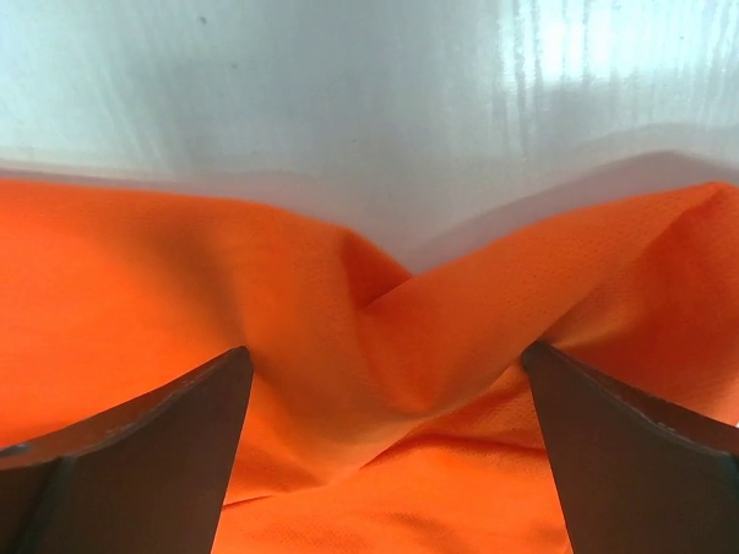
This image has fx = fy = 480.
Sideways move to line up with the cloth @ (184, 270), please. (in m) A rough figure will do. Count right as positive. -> -0.06
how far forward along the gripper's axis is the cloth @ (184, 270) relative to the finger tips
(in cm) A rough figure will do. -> 1
